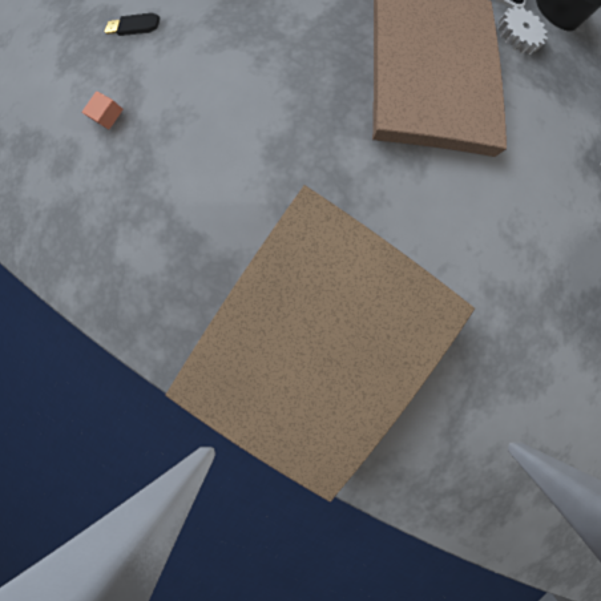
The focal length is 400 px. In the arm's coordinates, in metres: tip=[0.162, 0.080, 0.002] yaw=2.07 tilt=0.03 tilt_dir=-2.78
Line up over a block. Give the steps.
Block: at (103, 109)
Spot straight below the gripper: (344, 377)
Error right in the image ~ -0.171 m
Error up in the image ~ 0.181 m
Image right, in the arm's axes = (cos(yaw), sin(yaw)) = (cos(2.07), sin(2.07)) = (-0.479, 0.878)
Image up, in the arm's axes = (-sin(yaw), cos(yaw)) = (-0.878, -0.479)
Move = error right * image right + error up * image up = -0.171 * (-0.479, 0.878) + 0.181 * (-0.878, -0.479) = (-0.077, -0.237) m
Target = tip + move = (0.162, 0.080) + (-0.077, -0.237) = (0.085, -0.157) m
Length of the move = sqrt((-0.077)**2 + (-0.237)**2) = 0.249 m
Already lined up (within 0.02 m)? 0.249 >= 0.02, so no
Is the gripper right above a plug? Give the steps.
Plug: at (133, 24)
Spot straight below the gripper: (344, 377)
Error right in the image ~ -0.163 m
Error up in the image ~ 0.267 m
Image right, in the arm's axes = (cos(yaw), sin(yaw)) = (cos(2.07), sin(2.07)) = (-0.479, 0.878)
Image up, in the arm's axes = (-sin(yaw), cos(yaw)) = (-0.878, -0.479)
Move = error right * image right + error up * image up = -0.163 * (-0.479, 0.878) + 0.267 * (-0.878, -0.479) = (-0.156, -0.271) m
Target = tip + move = (0.162, 0.080) + (-0.156, -0.271) = (0.006, -0.191) m
Length of the move = sqrt((-0.156)**2 + (-0.271)**2) = 0.313 m
Lined up (within 0.02 m)? 0.313 >= 0.02, so no
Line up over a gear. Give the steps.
Gear: at (521, 29)
Spot straight below the gripper: (344, 377)
Error right in the image ~ 0.151 m
Error up in the image ~ 0.263 m
Image right, in the arm's axes = (cos(yaw), sin(yaw)) = (cos(2.07), sin(2.07)) = (-0.479, 0.878)
Image up, in the arm's axes = (-sin(yaw), cos(yaw)) = (-0.878, -0.479)
Move = error right * image right + error up * image up = 0.151 * (-0.479, 0.878) + 0.263 * (-0.878, -0.479) = (-0.303, 0.007) m
Target = tip + move = (0.162, 0.080) + (-0.303, 0.007) = (-0.141, 0.087) m
Length of the move = sqrt((-0.303)**2 + 0.007**2) = 0.303 m
Already lined up (within 0.02 m)? 0.303 >= 0.02, so no
